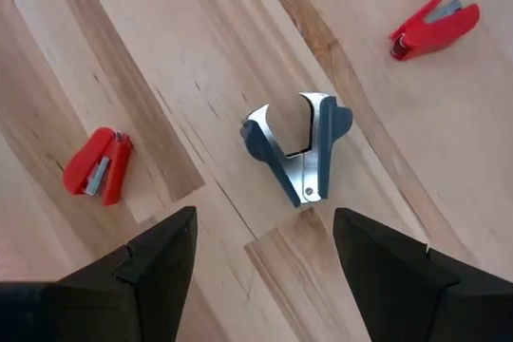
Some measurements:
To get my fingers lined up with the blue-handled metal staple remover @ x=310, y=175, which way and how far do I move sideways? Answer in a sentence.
I need to move sideways to line up with the blue-handled metal staple remover @ x=310, y=175, and the move is 2.5cm to the right.
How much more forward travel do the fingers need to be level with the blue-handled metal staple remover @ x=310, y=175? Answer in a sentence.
The remaining forward travel before the fingers are even with the blue-handled metal staple remover @ x=310, y=175 is 5.0cm.
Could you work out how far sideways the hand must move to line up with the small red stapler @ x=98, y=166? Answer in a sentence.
The off-center distance of the small red stapler @ x=98, y=166 from the gripper centerline is 8.5cm to the left.
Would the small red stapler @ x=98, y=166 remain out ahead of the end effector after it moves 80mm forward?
No
